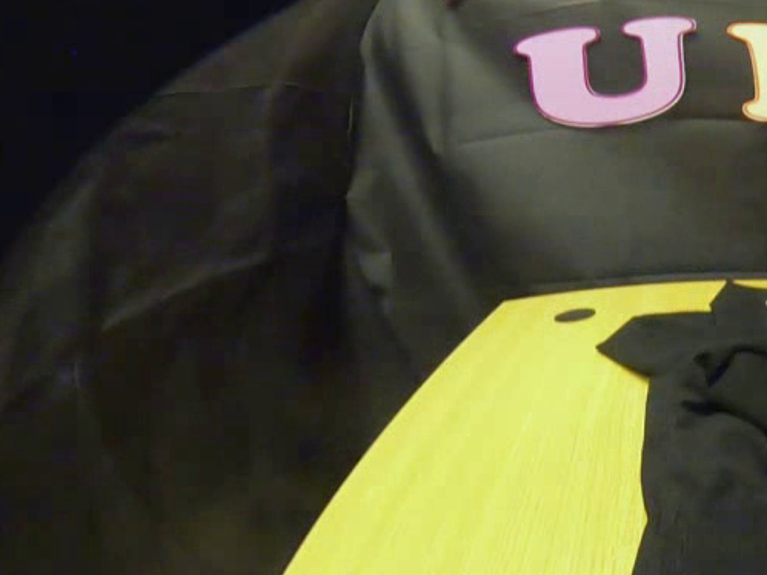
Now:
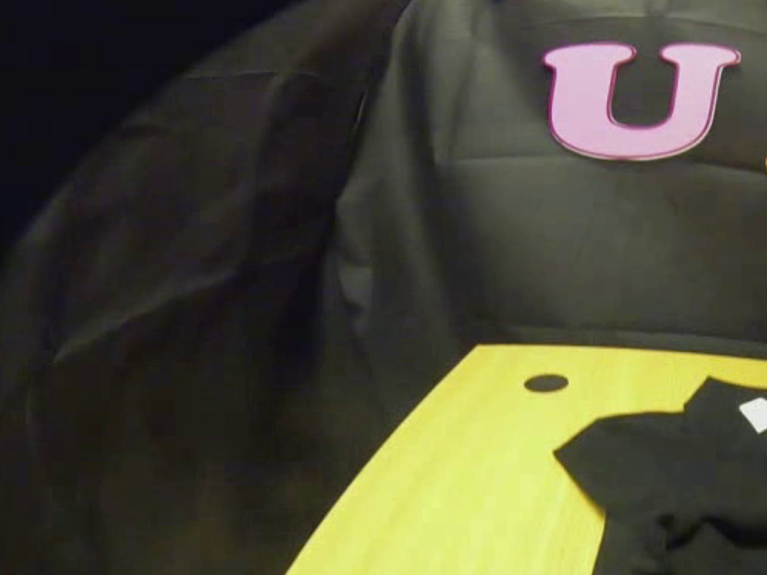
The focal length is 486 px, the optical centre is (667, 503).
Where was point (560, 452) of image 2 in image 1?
[600, 346]
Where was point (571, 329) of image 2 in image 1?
[590, 279]
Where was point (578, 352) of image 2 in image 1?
[601, 292]
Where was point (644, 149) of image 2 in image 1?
[629, 113]
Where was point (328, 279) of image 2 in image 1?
[349, 264]
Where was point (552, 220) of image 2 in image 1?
[556, 185]
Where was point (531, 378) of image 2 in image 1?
[559, 314]
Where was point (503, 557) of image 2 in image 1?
[554, 423]
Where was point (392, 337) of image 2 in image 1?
[421, 311]
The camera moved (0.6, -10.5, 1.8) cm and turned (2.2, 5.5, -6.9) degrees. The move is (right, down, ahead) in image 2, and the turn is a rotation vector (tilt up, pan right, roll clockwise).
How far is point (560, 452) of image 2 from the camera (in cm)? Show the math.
Same point in image 1: (600, 346)
Lens distortion: too large to triangulate
Depth: about 40.7 cm
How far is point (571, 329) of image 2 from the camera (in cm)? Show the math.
Same point in image 1: (590, 279)
Lens distortion: too large to triangulate
Depth: about 77.6 cm
